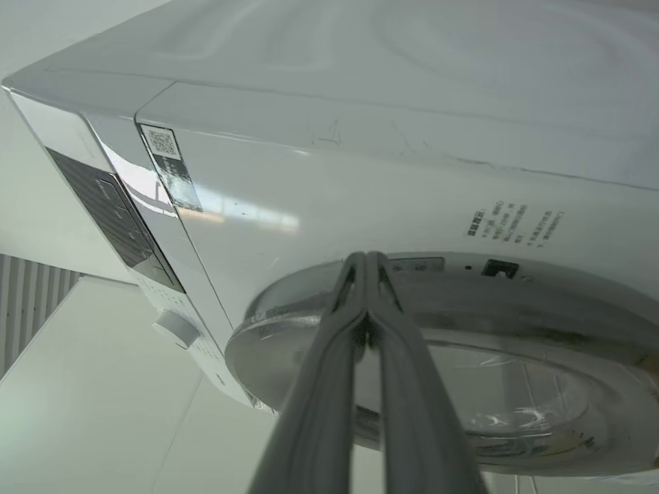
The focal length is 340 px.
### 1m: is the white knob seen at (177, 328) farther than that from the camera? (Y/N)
N

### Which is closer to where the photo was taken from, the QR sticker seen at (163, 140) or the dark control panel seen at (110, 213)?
the QR sticker

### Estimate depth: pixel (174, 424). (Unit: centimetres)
122.2cm

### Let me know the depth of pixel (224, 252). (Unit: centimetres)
27.2cm

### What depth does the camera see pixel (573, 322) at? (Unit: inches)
6.7in

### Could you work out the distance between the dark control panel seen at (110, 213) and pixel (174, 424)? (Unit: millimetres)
1192mm

